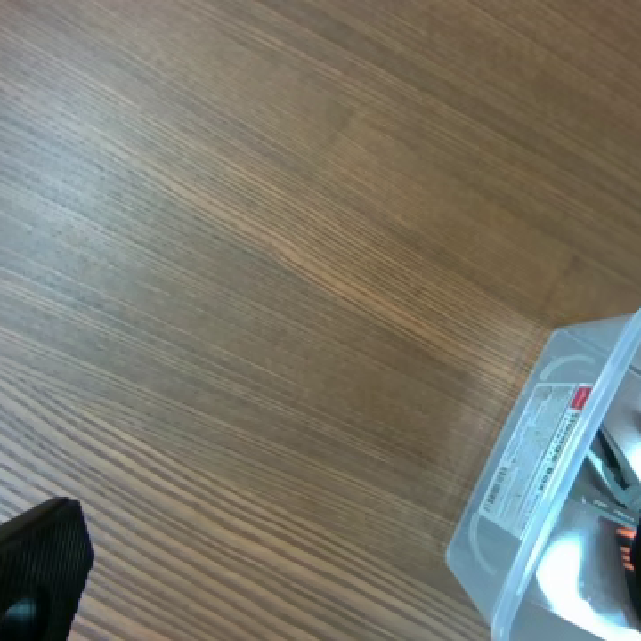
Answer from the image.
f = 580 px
Distance, please: fingertips to the white rectangular paper label seen at (556,401).
[A] 21.9 centimetres [B] 11.9 centimetres [C] 6.5 centimetres [D] 40.3 centimetres
Answer:
[A]
